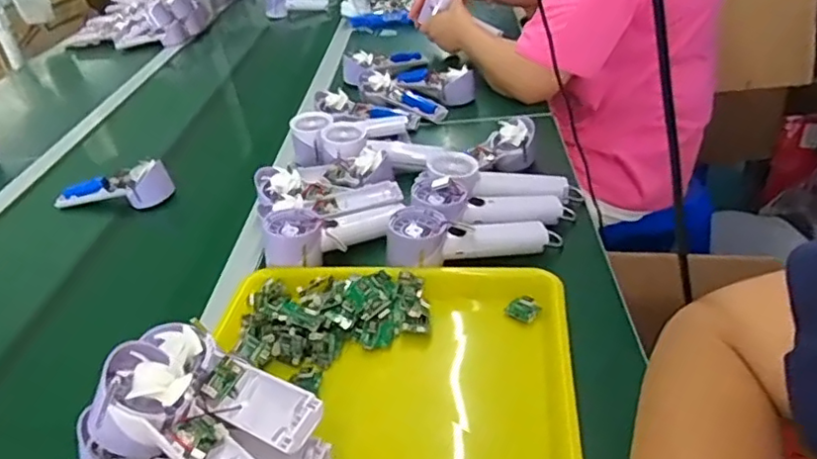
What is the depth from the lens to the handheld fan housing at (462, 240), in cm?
66.6
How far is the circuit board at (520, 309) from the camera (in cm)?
59.2
